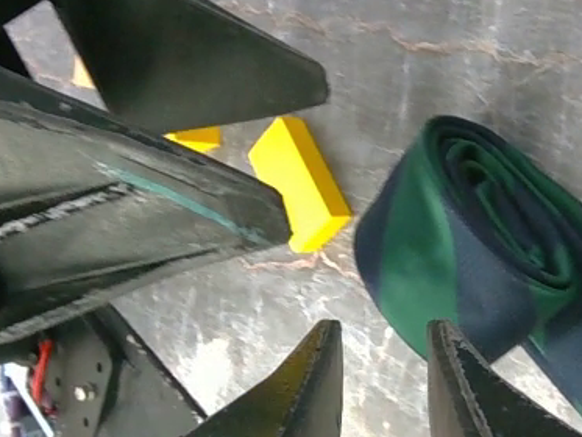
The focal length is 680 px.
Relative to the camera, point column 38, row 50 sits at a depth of 47.0 cm.
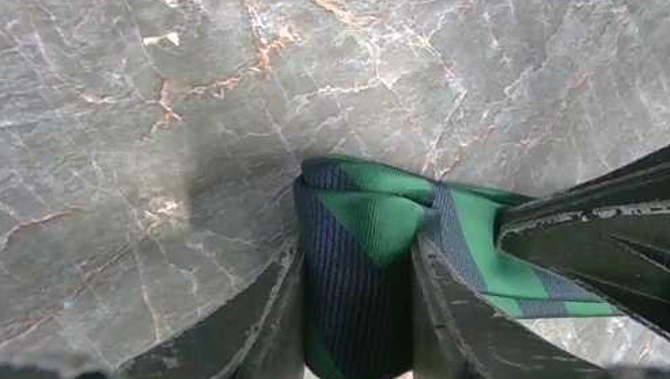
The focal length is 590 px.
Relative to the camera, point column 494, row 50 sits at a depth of 21.6 cm.
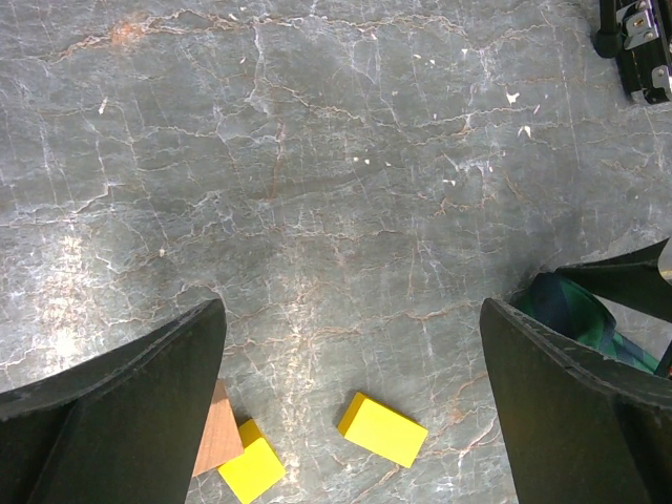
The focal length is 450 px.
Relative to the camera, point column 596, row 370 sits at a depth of 8.5 cm.
